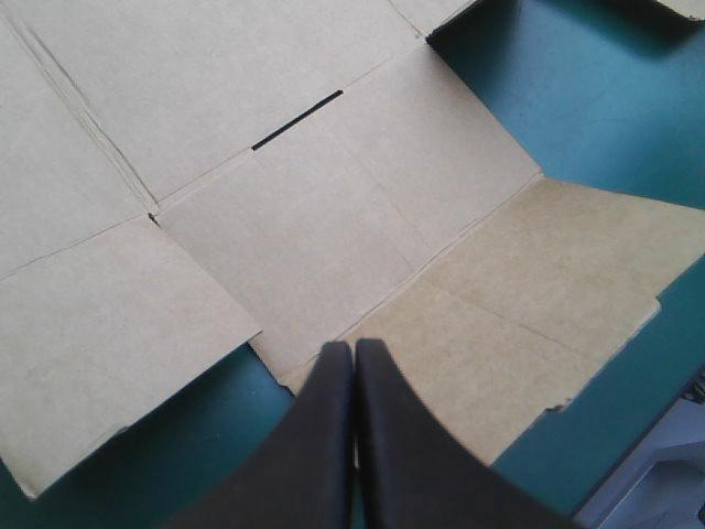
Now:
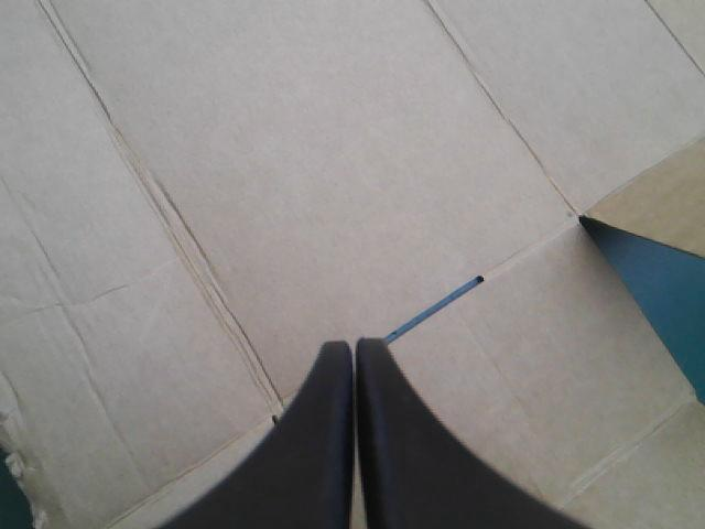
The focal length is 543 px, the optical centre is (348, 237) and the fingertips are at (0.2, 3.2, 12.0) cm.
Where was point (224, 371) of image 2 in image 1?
[98, 180]
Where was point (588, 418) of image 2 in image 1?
[446, 197]
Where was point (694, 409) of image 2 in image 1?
[543, 184]
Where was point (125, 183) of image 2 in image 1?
out of view
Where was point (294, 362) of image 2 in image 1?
[168, 169]
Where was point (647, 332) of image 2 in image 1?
[494, 126]
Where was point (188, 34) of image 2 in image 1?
out of view
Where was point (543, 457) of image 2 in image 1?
[407, 231]
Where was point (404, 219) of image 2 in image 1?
[267, 49]
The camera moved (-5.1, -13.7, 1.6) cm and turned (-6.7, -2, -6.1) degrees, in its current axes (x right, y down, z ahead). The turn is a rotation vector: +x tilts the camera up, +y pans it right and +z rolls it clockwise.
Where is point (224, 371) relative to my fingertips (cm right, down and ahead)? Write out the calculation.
Match in image 1: (98, 180)
Lens distortion: small
With the camera's turn undone = (98, 180) rotated by (6.7, 2, 6.1) degrees = (126, 91)
Disparity in y = 91 − 371 = -280 px
Pixels from centre = 91 − 237 = -146 px
Depth = (focal length × move down − pixels from centre × move ahead) ÷ disparity = (543 × (-13.7) − (-146) × 1.6) ÷ (-280) = (-7439.1 − (-233.6)) ÷ (-280) = -7205.5 ÷ (-280) = 25.7 cm
Right of the camera = (x − centre x) × depth ÷ focal length = (224 − 348) × 25.7 ÷ 543 = -5.9 cm
Down from the camera = (y − centre y) × depth ÷ focal length = (371 − 237) × 25.7 ÷ 543 = 6.3 cm
From the fingertips = (right, down, depth) − fingertips = (-5.9, 6.3, 25.7) − (0.2, 3.2, 12.0) = (-6.1, 3.1, 13.7) cm
Between the fingers? no
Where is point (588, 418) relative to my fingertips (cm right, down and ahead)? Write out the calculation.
Match in image 1: (446, 197)
Lens distortion: small
With the camera's turn undone = (446, 197) rotated by (6.7, 2, 6.1) degrees = (474, 144)
Disparity in y = 144 − 418 = -274 px
Pixels from centre = 144 − 237 = -93 px
Depth = (focal length × move down − pixels from centre × move ahead) ÷ disparity = (543 × (-13.7) − (-93) × 1.6) ÷ (-274) = (-7439.1 − (-148.8)) ÷ (-274) = -7290.3 ÷ (-274) = 26.6 cm
Right of the camera ≈ 11.6 cm
Down from the camera ≈ 8.8 cm
From the fingertips = (right, down, depth) − fingertips = (11.6, 8.8, 26.6) − (0.2, 3.2, 12.0) = (11.4, 5.6, 14.6) cm
Between the fingers? no
